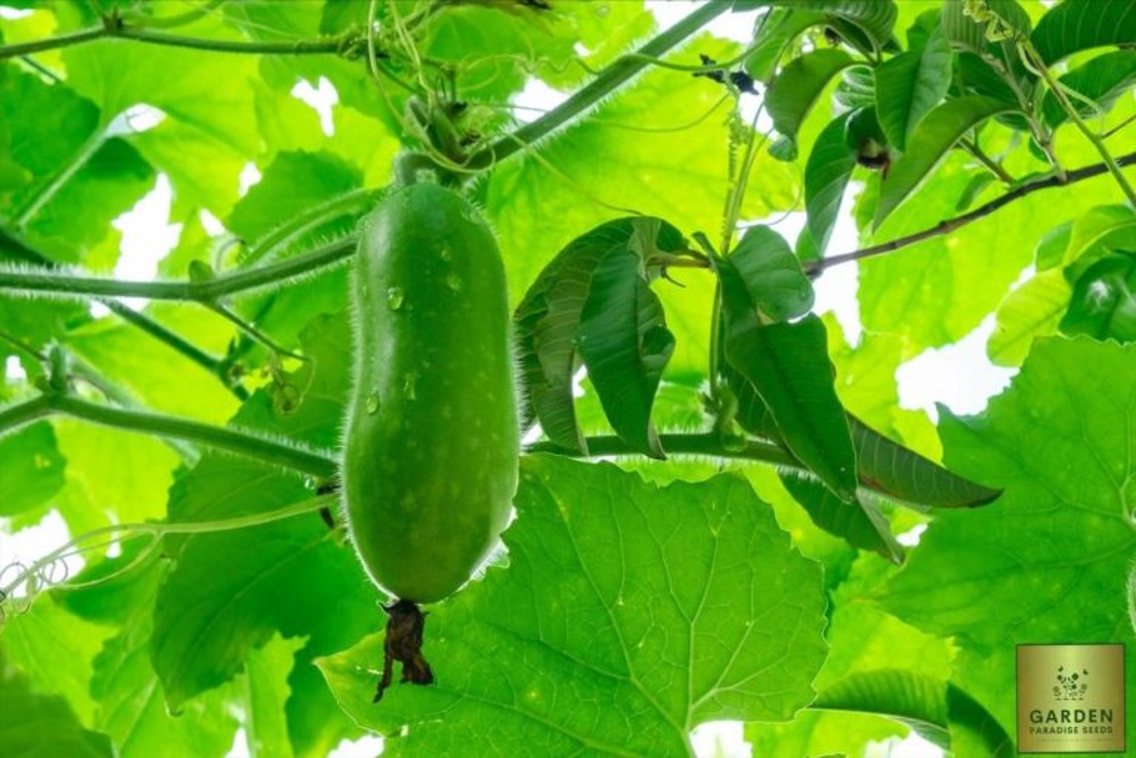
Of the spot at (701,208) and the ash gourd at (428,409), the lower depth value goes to the ash gourd at (428,409).
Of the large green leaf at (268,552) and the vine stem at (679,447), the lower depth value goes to the vine stem.
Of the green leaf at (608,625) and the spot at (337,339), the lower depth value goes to the green leaf at (608,625).
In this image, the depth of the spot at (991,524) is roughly 94.8 cm.
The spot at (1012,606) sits 95.1 cm from the camera.
